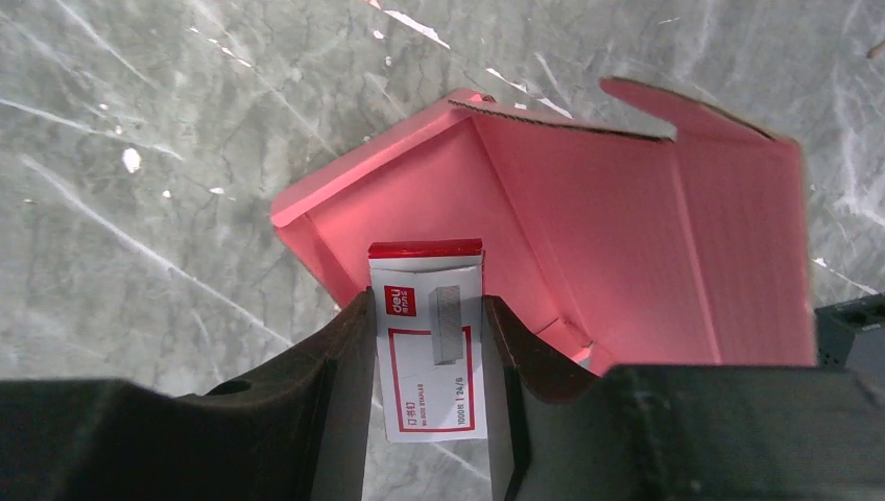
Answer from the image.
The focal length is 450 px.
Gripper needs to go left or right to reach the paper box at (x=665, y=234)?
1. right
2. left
1
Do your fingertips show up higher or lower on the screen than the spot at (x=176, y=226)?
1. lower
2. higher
1
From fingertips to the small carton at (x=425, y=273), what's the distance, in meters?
0.020 meters
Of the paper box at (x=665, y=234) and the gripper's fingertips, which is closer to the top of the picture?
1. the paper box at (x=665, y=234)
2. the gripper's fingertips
1
